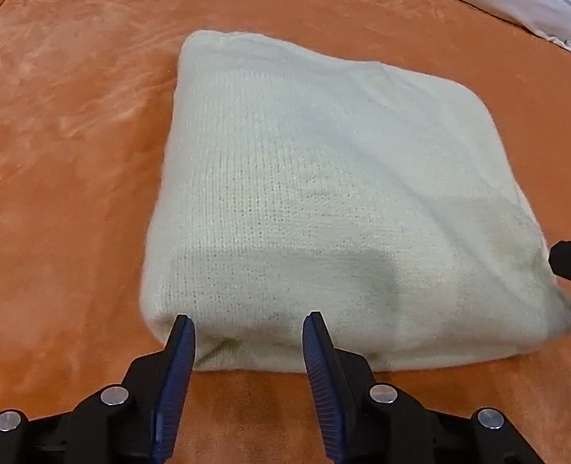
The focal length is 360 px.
Q: Give me the range from the camera to the point at (214, 402). Report lengths in cm. No need to be exact. Write numbers in words.
A: sixteen centimetres
Q: Is the point at (272, 42) less than 17 centimetres out from the lens?
A: nope
Q: I'd like the distance from the camera to the point at (95, 295). Report lengths in cm. No need to be exact. Write numbers in words.
A: eighteen centimetres
Q: Compute the depth of the point at (169, 24) in camera coordinates. Report lengths in cm. No need to be exact. Write numbers in words.
A: thirty-six centimetres
Q: what is distance of the point at (343, 162) to the camera
Report lengths in cm. No need to be exact. Write numbers in words.
A: sixteen centimetres
